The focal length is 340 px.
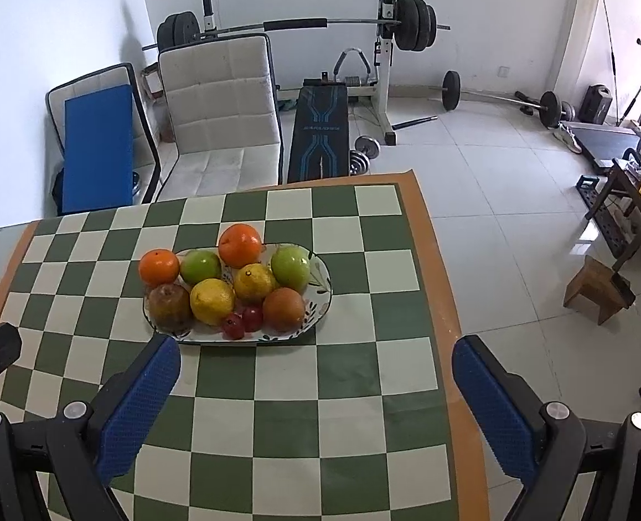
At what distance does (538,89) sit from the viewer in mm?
2123

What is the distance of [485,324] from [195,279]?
114.3cm

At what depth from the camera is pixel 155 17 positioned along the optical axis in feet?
5.253

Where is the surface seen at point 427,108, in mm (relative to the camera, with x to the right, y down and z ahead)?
(762, -1059, 2155)

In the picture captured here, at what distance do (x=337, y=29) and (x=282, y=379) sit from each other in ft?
6.919

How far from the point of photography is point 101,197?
0.978 meters

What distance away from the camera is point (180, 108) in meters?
1.060

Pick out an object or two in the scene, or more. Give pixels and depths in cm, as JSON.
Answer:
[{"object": "brown pomegranate", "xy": [171, 306], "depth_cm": 41.4}, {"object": "white chair", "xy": [221, 108], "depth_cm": 108.0}, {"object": "green-and-white checkered mat", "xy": [273, 418], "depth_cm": 38.9}, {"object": "reddish orange fruit", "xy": [284, 308], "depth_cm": 41.6}, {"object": "oval white plate", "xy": [324, 294], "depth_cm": 46.4}]

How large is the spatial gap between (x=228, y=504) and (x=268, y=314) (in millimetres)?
250

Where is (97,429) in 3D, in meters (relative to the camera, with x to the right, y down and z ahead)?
(-0.053, 0.042, 0.062)

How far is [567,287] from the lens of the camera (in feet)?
4.148

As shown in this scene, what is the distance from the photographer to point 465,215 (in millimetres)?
1552

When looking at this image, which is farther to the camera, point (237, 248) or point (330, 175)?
point (330, 175)

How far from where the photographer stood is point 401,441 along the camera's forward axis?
0.367 m

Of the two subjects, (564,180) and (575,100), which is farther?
(575,100)

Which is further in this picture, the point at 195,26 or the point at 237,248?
the point at 195,26

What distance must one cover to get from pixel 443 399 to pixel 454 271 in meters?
1.066

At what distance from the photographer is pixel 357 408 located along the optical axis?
0.395 m
